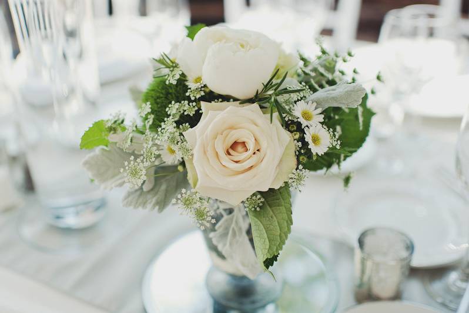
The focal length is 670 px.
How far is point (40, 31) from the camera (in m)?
0.694
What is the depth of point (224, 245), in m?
0.562
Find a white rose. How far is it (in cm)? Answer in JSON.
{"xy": [238, 152], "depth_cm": 49.2}
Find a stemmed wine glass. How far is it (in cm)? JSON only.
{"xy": [417, 48], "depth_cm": 79.3}
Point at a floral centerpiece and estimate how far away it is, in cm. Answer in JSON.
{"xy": [231, 137], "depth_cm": 48.7}
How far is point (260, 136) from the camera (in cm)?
48.3
